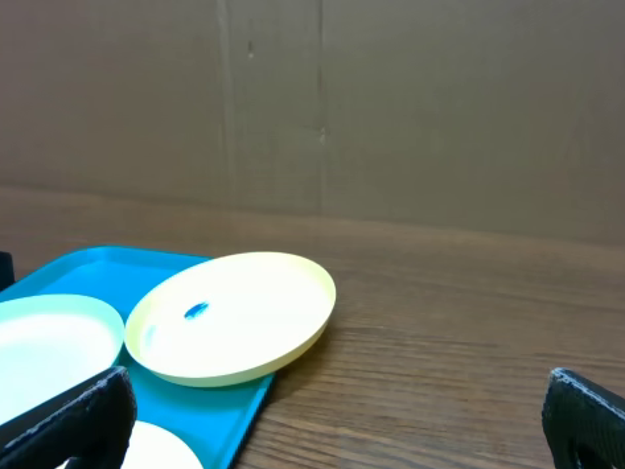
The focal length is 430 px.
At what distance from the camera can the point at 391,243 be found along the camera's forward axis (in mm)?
566

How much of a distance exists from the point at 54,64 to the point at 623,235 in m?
0.866

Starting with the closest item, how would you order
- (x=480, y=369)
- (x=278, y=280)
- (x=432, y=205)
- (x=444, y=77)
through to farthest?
(x=480, y=369) < (x=278, y=280) < (x=444, y=77) < (x=432, y=205)

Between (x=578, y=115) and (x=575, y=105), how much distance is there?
0.044ft

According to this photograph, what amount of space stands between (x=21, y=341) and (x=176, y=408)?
0.561 ft

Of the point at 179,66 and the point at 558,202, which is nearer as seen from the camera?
the point at 558,202

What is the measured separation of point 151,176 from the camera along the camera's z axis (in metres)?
0.715

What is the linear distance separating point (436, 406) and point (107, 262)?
1.330ft

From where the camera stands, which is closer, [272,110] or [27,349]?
[27,349]

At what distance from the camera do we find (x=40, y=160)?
76.7cm

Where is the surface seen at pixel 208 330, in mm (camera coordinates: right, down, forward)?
(-94, 87, 394)

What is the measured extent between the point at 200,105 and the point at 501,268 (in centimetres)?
47.5

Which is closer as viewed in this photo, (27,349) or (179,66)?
(27,349)

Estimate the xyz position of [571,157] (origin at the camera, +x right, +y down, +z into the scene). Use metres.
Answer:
(0.331, -0.098, 0.526)

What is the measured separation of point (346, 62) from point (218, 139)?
22.4 centimetres

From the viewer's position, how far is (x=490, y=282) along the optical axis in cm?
47.5

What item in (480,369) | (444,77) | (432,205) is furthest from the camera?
(432,205)

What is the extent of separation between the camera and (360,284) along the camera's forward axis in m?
0.475

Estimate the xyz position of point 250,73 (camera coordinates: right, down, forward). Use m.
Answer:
(-0.085, -0.224, 0.601)

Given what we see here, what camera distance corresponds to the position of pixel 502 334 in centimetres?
39.1

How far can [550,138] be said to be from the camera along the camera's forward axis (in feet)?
1.720

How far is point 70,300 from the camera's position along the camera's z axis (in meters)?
0.415

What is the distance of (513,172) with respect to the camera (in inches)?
21.78
